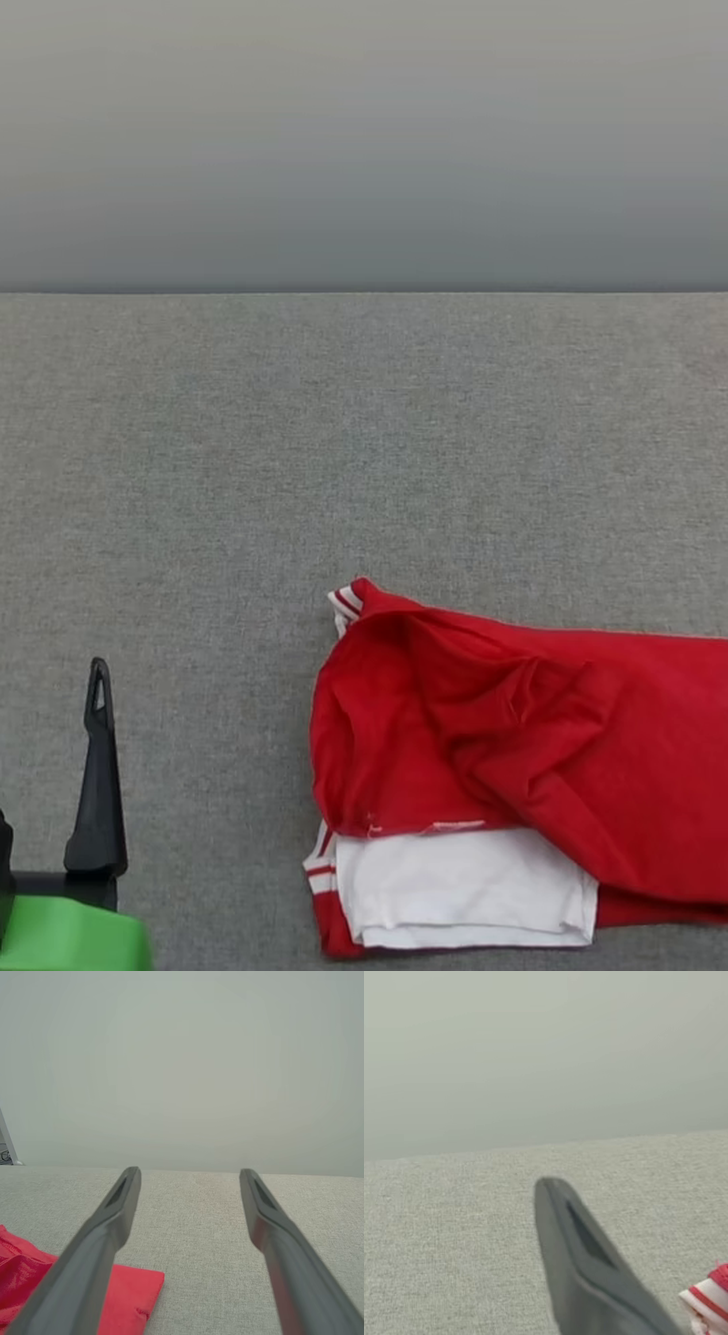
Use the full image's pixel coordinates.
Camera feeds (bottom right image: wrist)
Prompt: How far does the camera sit from the surface at (688, 1156)? No need to be exact. Spell it out.
Response: four hundred seventy-one millimetres

Prompt: How far does the camera sit from the surface at (431, 1262)? No need to be exact. Spell it out.
Response: three hundred thirty-seven millimetres

Prompt: How far off is the surface at (666, 1156) from whoever took this picture? No need to be exact. Spell it out.
Response: four hundred seventy-one millimetres

Prompt: What distance is the surface at (660, 1152) from the camera at? No need to be exact. Spell it out.
Response: four hundred eighty millimetres

Prompt: quick check: the surface at (691, 1125) or the surface at (440, 1051) closer to cam?
Response: the surface at (440, 1051)

Prompt: Need depth of the surface at (670, 1147) from the camera. No need to be exact. Spell it out.
Response: four hundred ninety-six millimetres

Prompt: For the log: distance between the surface at (660, 1152) and the surface at (666, 1156)? No need to be exact. Spell it out.
Response: ten millimetres

